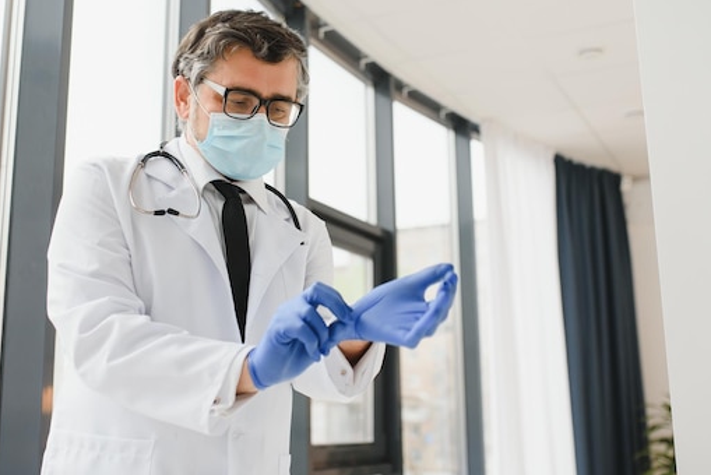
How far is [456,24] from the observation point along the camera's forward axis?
333cm

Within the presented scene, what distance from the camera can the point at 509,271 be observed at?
443 centimetres

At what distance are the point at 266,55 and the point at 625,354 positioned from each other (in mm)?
4362

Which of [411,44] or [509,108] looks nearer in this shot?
[411,44]

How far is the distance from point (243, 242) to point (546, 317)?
3535 millimetres

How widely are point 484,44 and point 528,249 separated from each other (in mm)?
1437

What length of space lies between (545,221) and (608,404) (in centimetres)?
115

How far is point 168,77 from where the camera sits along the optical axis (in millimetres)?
2482

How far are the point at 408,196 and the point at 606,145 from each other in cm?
144

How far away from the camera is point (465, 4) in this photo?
317 centimetres

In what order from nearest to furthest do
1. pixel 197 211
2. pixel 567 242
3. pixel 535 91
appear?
pixel 197 211, pixel 535 91, pixel 567 242

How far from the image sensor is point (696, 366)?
1613mm

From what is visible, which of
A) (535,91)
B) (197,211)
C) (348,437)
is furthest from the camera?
(535,91)

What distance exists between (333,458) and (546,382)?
1.68m

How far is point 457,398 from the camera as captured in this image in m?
4.30

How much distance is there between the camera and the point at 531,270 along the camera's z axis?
457 cm

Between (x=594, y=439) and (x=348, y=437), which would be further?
(x=594, y=439)

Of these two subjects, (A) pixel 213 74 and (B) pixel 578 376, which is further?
(B) pixel 578 376

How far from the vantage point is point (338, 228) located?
3.41 meters

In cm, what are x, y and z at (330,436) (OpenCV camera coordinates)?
(-10, 78, 326)

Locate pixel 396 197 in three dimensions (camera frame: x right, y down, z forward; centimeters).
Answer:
(19, -19, 399)

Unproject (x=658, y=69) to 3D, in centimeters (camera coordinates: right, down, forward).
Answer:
(62, -35, 173)

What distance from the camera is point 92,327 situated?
1045 mm
